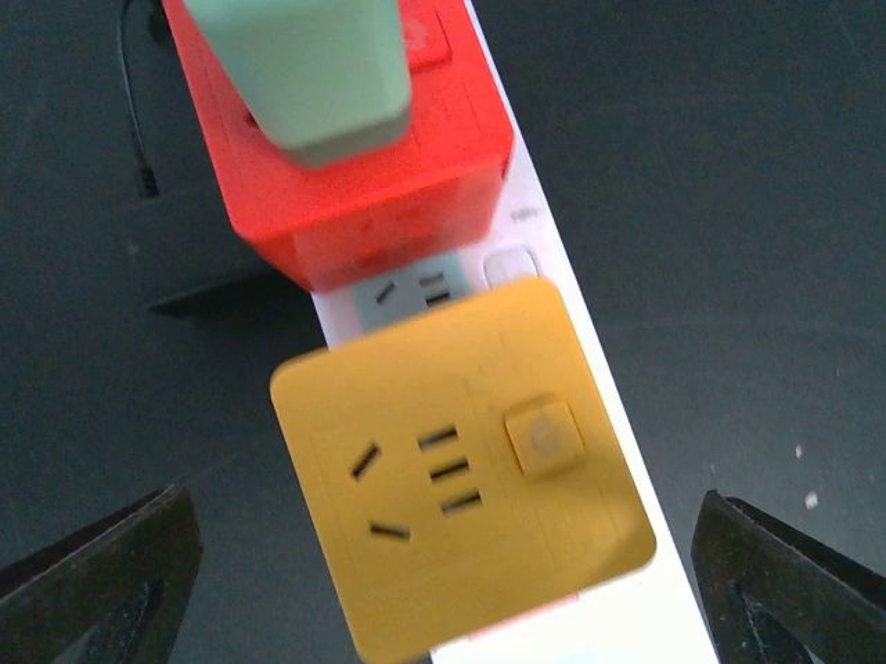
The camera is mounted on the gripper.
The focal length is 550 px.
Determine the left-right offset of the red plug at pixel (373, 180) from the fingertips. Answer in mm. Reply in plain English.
The lateral shift required before the jaws line up with the red plug at pixel (373, 180) is 15 millimeters left.
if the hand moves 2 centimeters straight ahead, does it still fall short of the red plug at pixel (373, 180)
Yes
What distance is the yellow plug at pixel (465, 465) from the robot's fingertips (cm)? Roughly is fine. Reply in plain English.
The gap from the gripper tips to the yellow plug at pixel (465, 465) is around 1 centimeter.
